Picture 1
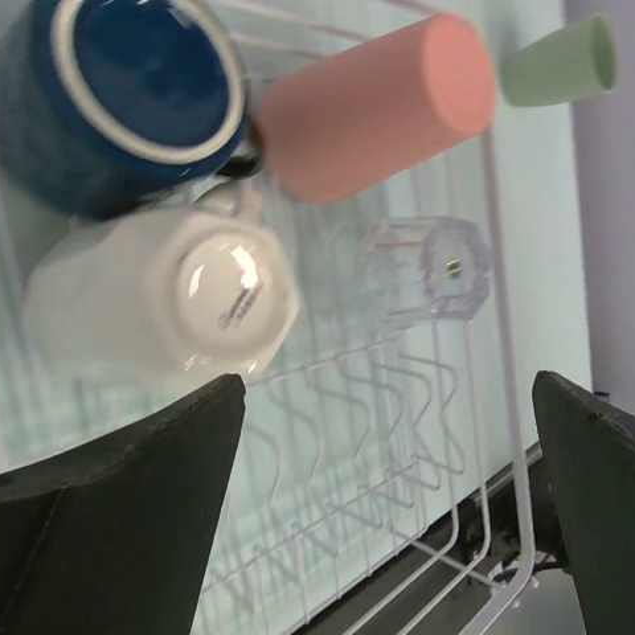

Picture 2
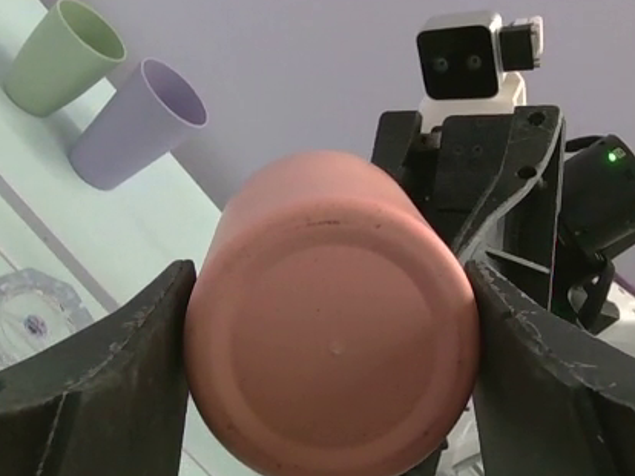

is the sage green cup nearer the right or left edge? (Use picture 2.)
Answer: left
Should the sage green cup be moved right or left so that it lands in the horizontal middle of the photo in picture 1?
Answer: left
